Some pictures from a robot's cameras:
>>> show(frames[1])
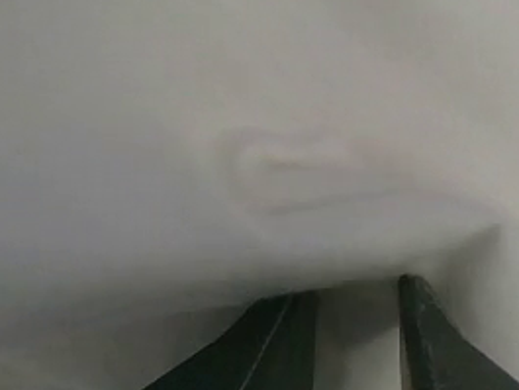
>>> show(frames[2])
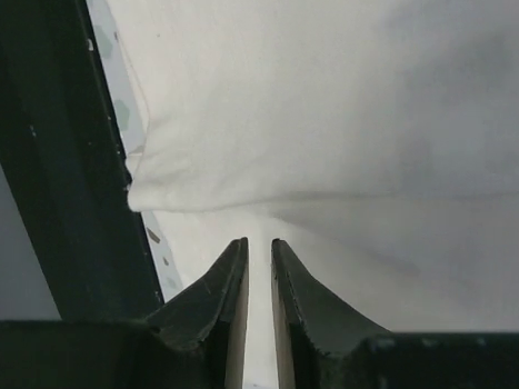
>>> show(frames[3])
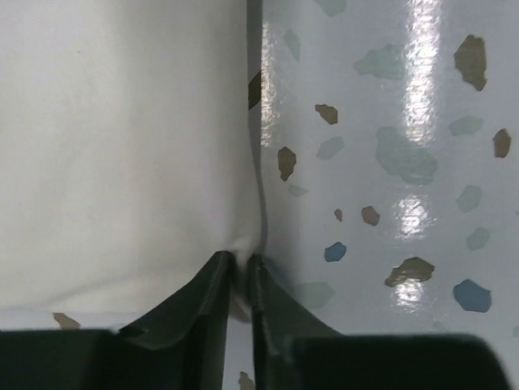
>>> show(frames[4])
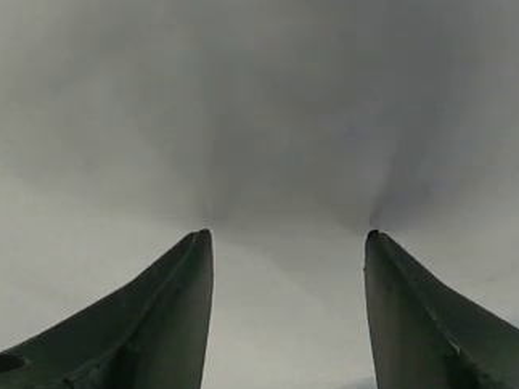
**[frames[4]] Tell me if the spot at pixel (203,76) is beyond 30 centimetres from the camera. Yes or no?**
no

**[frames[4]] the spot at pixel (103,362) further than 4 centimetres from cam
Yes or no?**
yes

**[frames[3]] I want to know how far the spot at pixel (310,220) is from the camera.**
around 14.5 centimetres

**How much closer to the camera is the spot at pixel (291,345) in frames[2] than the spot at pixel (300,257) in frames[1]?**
7.8 centimetres

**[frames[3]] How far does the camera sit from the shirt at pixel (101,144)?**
around 14.8 centimetres

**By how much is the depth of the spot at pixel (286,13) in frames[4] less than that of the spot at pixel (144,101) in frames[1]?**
3.9 centimetres

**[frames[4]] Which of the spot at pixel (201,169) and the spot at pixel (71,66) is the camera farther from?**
the spot at pixel (201,169)

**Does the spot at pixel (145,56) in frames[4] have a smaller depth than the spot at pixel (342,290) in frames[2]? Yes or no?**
yes

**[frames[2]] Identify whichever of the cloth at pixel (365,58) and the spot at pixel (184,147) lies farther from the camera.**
the spot at pixel (184,147)

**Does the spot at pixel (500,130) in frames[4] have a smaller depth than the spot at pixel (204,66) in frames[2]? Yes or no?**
yes

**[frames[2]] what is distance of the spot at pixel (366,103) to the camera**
around 13.3 centimetres

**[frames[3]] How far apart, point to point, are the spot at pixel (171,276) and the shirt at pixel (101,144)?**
around 6.4 centimetres

